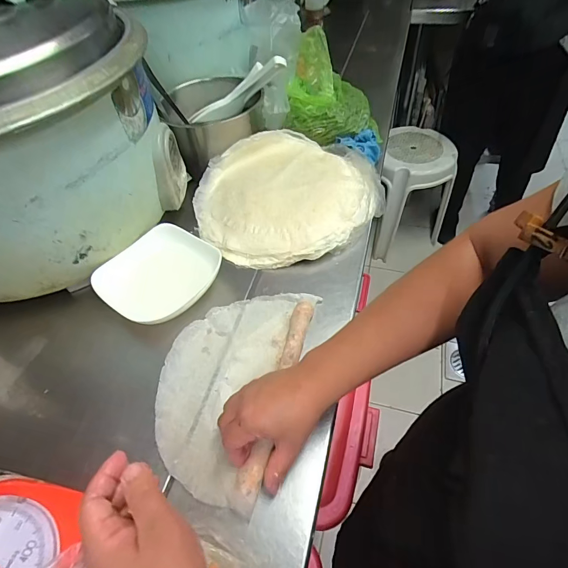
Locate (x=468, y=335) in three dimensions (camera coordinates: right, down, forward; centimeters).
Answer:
(12.4, 3.4, 24.7)

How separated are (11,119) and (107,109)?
113mm

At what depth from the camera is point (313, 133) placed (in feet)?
2.198

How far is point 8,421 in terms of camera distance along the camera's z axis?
1.623 ft

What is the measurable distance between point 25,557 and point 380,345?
348 mm

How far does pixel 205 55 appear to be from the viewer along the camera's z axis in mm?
725

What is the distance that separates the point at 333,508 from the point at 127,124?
24.28 inches

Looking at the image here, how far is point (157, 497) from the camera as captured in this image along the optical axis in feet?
0.777

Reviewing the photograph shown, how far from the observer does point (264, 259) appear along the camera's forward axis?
53.4cm

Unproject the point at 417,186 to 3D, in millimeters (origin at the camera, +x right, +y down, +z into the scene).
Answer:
(488, -358, 1342)

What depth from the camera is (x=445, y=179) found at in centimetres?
134.7

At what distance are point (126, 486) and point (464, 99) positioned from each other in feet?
4.687

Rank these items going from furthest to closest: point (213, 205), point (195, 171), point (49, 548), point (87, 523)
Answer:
point (195, 171) > point (213, 205) > point (49, 548) > point (87, 523)

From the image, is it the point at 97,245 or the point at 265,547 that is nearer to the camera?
the point at 265,547

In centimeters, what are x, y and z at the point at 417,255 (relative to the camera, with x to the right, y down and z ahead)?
(58.5, -12.4, 160.6)

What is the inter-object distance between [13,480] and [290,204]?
0.446 metres

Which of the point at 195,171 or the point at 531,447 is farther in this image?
the point at 195,171

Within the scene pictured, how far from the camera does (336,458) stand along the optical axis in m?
0.595

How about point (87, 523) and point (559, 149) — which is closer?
point (87, 523)

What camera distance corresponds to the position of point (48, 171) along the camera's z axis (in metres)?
0.392

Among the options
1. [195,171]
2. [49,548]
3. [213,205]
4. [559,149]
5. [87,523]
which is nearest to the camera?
[87,523]

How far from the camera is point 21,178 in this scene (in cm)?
37.8

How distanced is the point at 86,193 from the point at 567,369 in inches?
18.82
